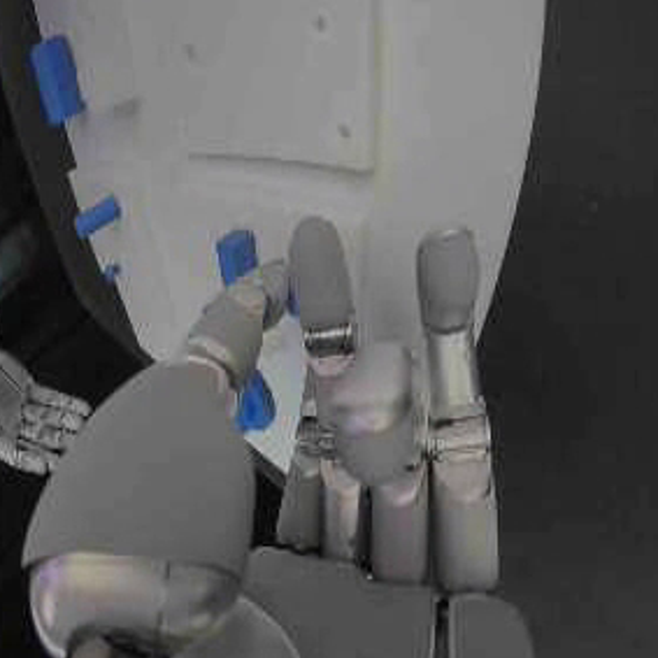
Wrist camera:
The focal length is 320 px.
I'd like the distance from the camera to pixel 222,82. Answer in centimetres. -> 12.3 cm
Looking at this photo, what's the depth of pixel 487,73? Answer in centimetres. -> 8.2 cm
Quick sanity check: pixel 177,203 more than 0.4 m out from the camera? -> Nope
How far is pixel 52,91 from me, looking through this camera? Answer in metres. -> 0.158 m
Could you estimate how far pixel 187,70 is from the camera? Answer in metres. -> 0.129 m
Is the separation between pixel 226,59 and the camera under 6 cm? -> Nope
